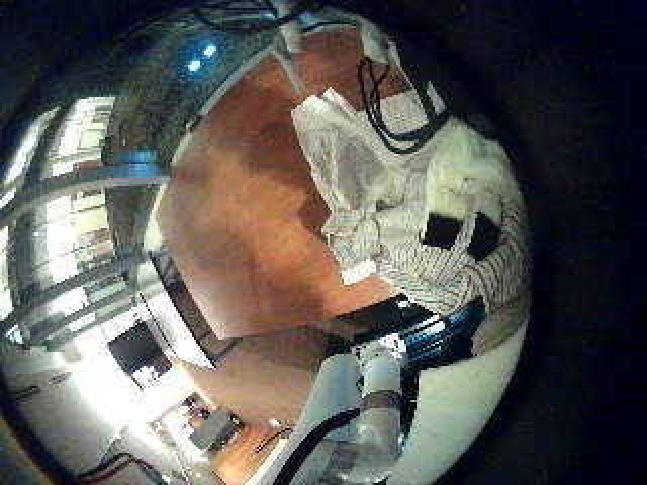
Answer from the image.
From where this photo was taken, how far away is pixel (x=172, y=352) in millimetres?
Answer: approx. 1314 millimeters
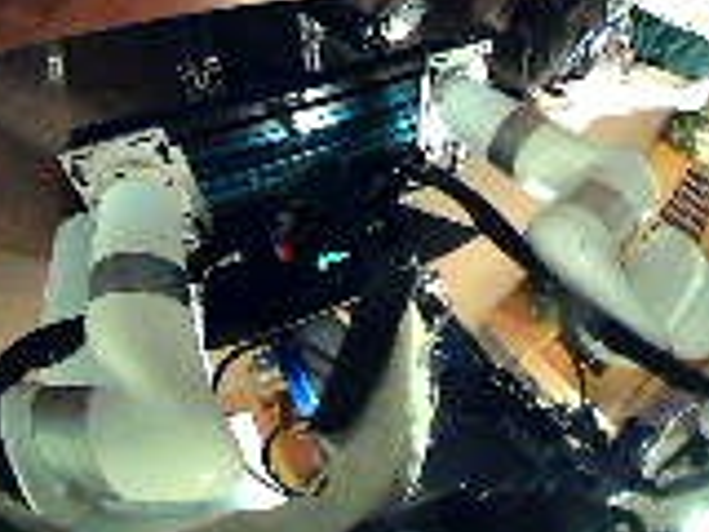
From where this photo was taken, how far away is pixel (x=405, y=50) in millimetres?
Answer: approx. 382 millimeters
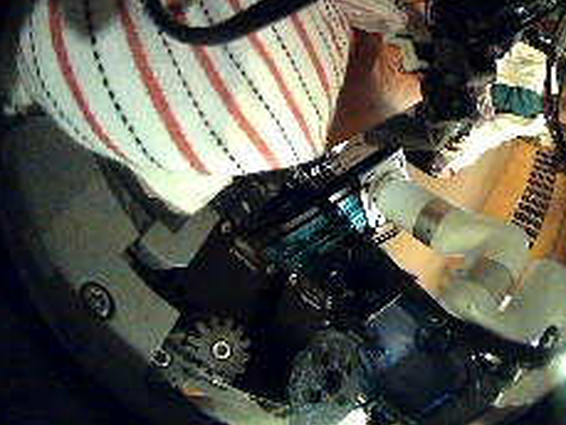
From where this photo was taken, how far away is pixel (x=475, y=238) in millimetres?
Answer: approx. 202 millimeters
